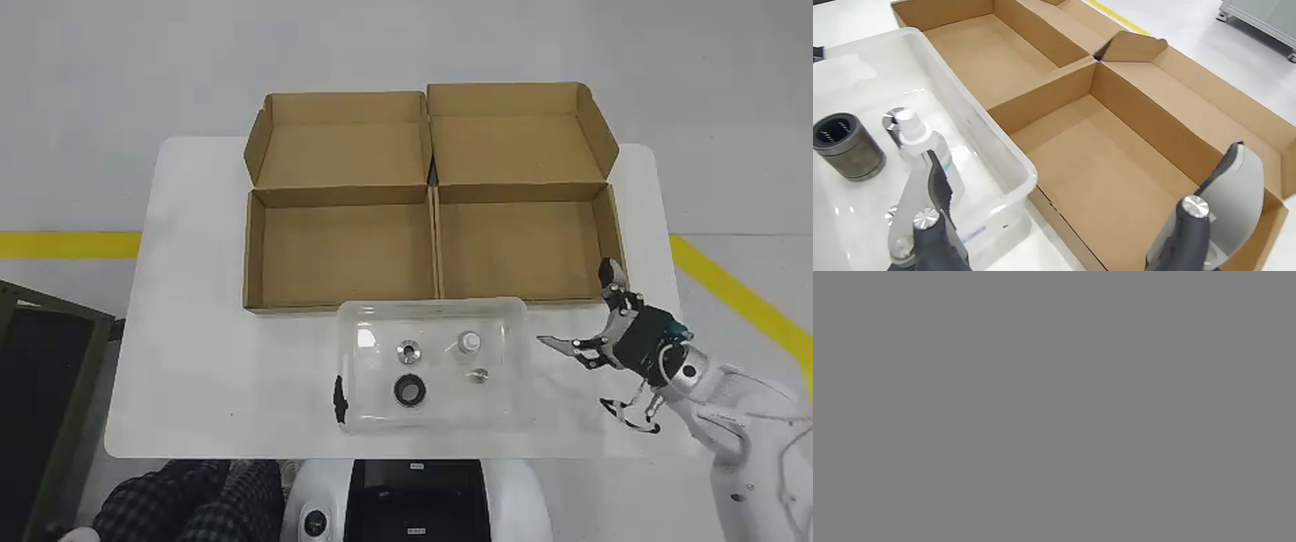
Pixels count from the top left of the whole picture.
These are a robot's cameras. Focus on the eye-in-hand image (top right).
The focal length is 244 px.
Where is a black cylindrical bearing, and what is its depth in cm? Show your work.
Pixel: (847, 147)
Edge pixels: (820, 120), (878, 173)
Apparent size = √((878 - 820)² + (173 - 120)²) = 79 px
True size ≈ 8.4 cm
Depth = focal length · true size / apparent size = 244 · 8.4 / 79 = 25.9 cm
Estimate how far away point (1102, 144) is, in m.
0.372
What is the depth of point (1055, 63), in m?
0.474
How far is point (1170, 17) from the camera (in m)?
2.229
